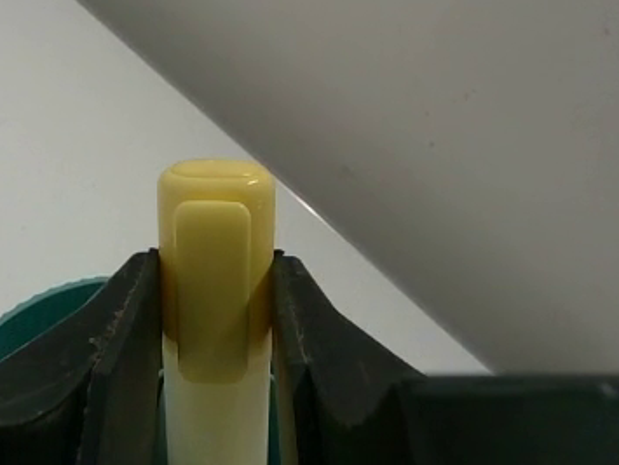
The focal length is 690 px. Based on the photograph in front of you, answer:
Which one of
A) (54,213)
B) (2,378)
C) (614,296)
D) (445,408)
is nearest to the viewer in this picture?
(445,408)

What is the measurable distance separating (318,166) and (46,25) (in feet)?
0.77

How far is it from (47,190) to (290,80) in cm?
24.0

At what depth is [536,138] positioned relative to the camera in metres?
0.49

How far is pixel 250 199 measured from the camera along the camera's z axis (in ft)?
0.43

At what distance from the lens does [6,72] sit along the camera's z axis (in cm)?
39.4

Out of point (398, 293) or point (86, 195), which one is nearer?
point (86, 195)

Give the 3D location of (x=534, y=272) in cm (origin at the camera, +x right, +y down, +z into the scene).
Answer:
(16.8, 2.9, 53.4)

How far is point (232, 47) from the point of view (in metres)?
0.54

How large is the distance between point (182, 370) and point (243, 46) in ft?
1.42

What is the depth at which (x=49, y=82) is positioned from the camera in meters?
0.41

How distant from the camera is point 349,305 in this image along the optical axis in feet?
1.46

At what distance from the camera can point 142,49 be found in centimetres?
57.0

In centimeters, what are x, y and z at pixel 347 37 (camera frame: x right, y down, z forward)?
(2.8, -14.5, 50.5)

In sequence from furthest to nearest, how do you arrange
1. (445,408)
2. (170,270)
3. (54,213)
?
(54,213), (170,270), (445,408)

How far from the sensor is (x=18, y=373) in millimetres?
83

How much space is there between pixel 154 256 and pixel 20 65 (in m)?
0.32

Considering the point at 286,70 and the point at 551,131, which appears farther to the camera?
the point at 286,70

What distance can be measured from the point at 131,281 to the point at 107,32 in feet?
1.35

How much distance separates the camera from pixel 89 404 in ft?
0.25

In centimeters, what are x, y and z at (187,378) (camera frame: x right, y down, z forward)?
(-2.6, 3.1, 14.3)

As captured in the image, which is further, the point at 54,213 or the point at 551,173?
the point at 551,173
